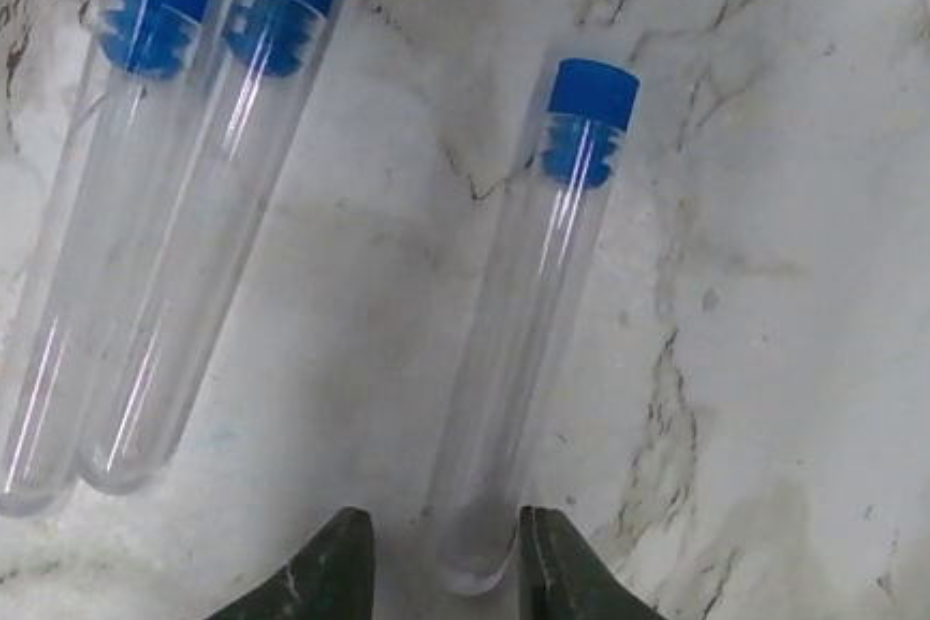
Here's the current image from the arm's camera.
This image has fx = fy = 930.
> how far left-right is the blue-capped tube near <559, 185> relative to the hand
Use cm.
right by 1.8 centimetres
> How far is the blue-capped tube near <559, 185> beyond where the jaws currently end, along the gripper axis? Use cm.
4.2 centimetres
